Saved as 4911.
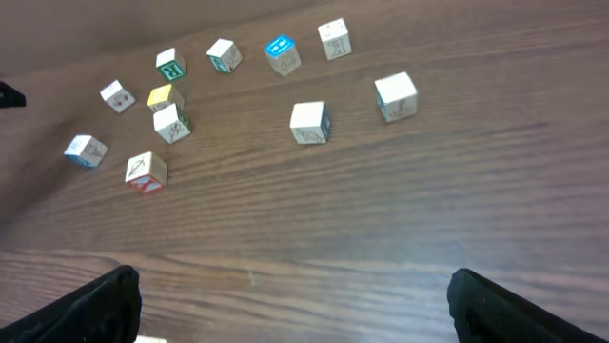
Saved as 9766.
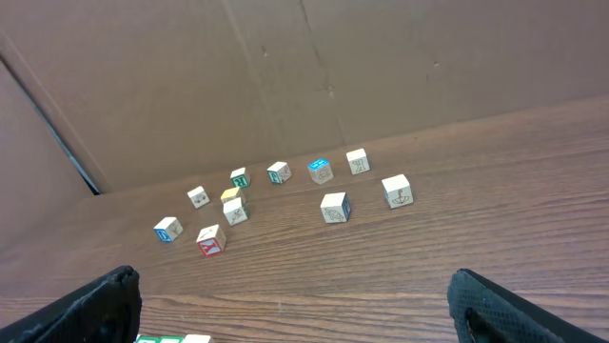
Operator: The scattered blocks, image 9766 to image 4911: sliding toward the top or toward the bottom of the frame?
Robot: Toward the top
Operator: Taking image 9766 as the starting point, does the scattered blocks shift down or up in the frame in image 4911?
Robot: Up
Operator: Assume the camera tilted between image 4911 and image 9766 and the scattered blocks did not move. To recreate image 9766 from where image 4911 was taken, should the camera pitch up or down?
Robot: Up
